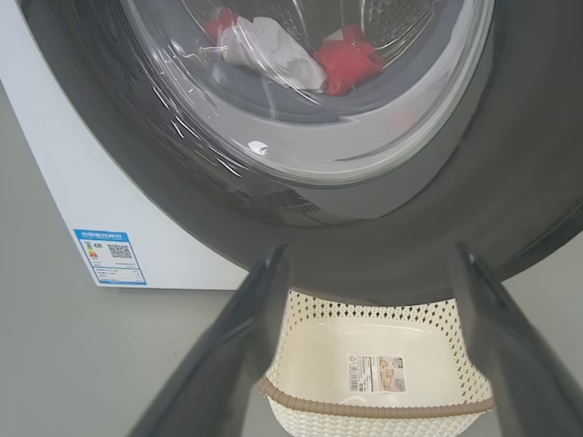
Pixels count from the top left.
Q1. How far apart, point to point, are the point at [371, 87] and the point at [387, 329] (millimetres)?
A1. Around 365 millimetres.

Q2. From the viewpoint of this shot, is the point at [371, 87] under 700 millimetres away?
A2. yes

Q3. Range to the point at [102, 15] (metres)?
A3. I'd estimate 0.383 metres.

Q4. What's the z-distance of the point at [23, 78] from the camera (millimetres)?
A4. Close to 445 millimetres.

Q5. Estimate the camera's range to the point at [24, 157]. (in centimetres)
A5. It's roughly 95.6 centimetres from the lens.

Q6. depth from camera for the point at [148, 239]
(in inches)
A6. That's 23.0 inches.

